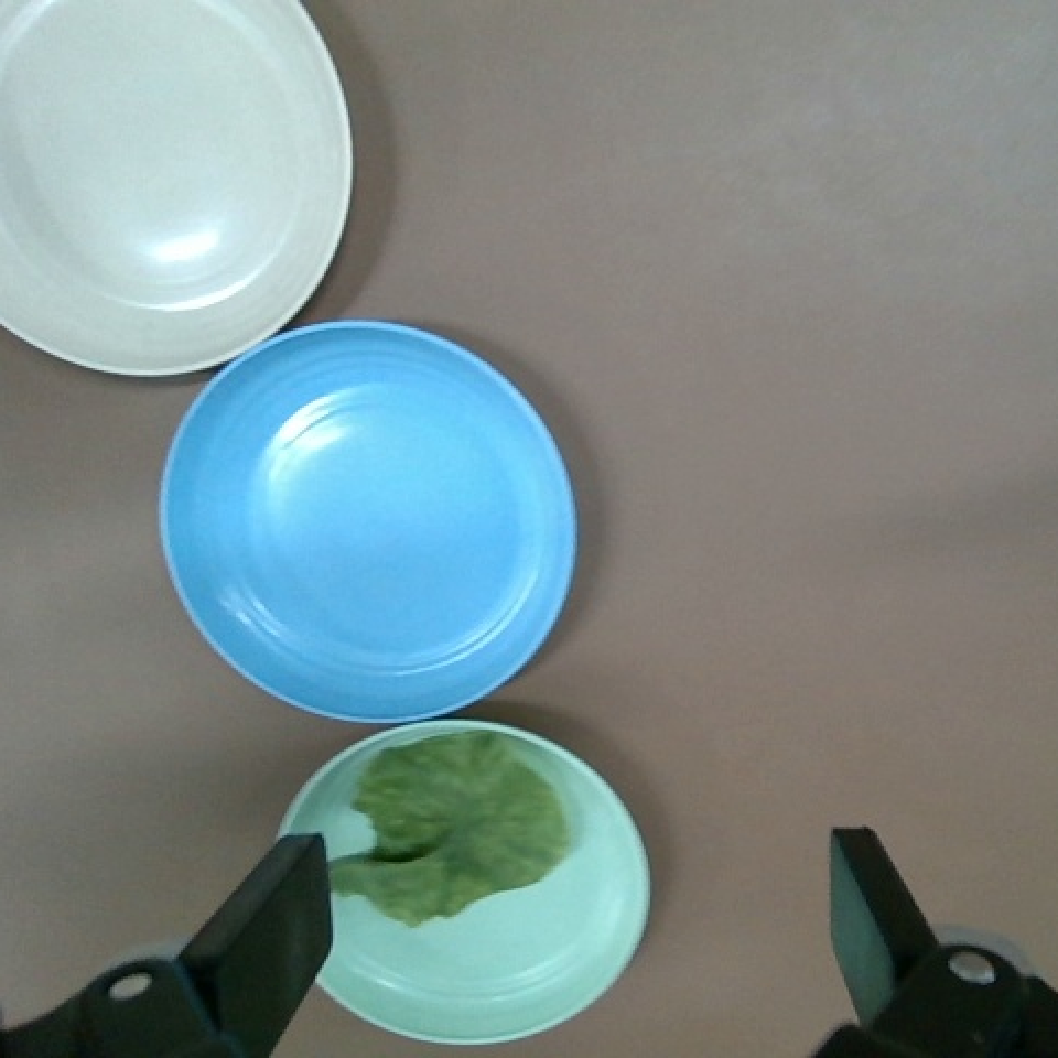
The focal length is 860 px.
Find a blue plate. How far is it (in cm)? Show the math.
Pixel: (371, 497)
Edges: (162, 522), (574, 522)
Apparent span = 574 - 162 = 412 px
Real span ≈ 19.7 cm
Distance = focal length · real span / apparent span = 860 · 19.7 / 412 = 41.1 cm
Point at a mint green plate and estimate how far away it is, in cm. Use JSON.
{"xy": [497, 970], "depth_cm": 48.6}
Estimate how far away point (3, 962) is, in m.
0.489
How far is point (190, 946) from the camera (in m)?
0.115
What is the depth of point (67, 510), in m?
0.429
